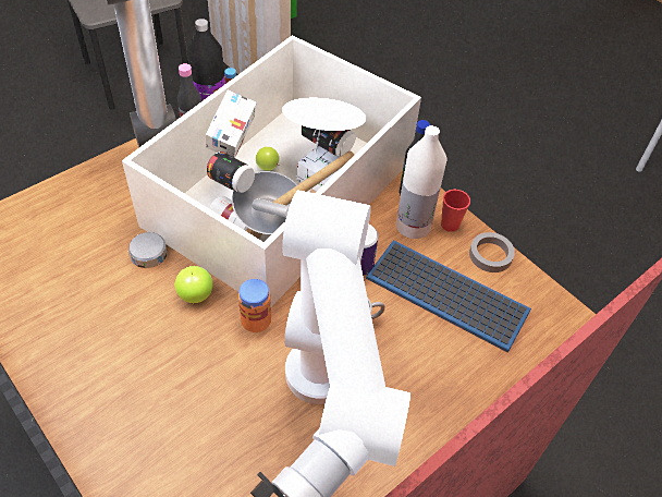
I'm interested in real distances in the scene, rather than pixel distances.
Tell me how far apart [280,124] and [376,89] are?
31.6cm

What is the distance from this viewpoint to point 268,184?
1.681 meters

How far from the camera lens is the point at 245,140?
1.895m

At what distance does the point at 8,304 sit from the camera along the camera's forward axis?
1556 millimetres

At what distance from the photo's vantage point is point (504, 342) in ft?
5.010

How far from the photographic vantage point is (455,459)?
3.771 feet

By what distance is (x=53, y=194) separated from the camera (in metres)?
1.763

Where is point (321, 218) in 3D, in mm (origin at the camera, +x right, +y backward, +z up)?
(-14, -1064, 45)

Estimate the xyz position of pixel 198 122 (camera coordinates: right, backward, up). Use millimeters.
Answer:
(-315, -1680, 300)

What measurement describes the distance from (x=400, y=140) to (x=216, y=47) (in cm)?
51.3

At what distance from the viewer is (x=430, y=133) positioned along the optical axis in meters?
1.500

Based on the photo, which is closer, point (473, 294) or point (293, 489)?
point (293, 489)

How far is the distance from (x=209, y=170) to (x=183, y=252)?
0.667 feet

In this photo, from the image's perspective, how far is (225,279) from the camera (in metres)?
1.602

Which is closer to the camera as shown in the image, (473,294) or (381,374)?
(381,374)

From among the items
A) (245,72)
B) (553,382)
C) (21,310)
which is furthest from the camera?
(245,72)

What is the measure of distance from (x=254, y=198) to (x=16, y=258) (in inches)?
22.09

